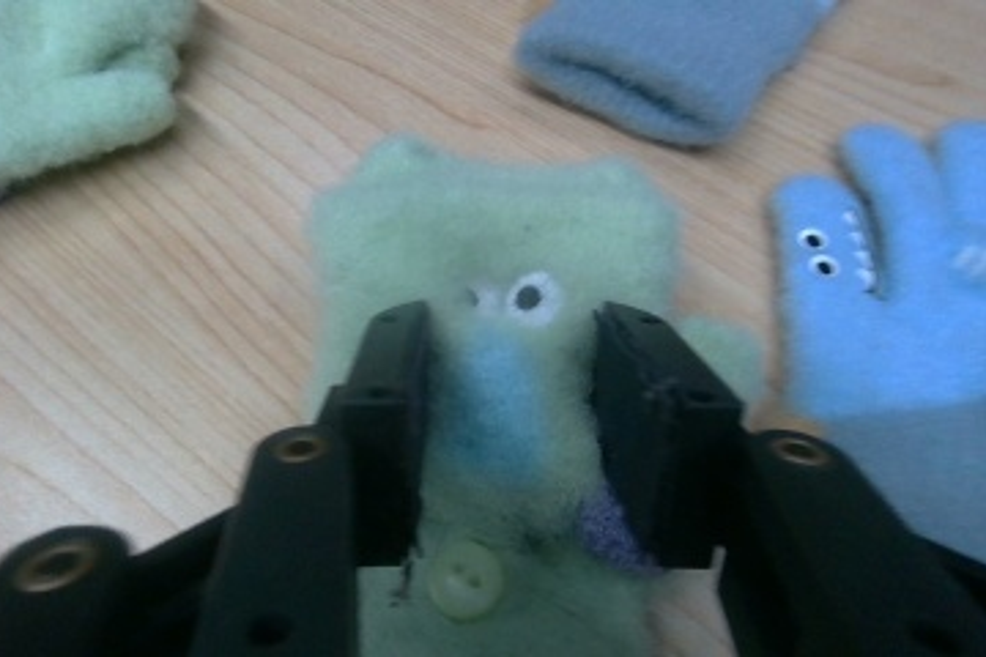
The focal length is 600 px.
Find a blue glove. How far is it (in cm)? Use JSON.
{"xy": [666, 64], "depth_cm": 13.7}
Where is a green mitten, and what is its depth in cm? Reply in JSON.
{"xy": [26, 83], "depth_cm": 13.6}
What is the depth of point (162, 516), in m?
0.11
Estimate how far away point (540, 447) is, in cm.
8.2
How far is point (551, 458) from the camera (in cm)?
8.2
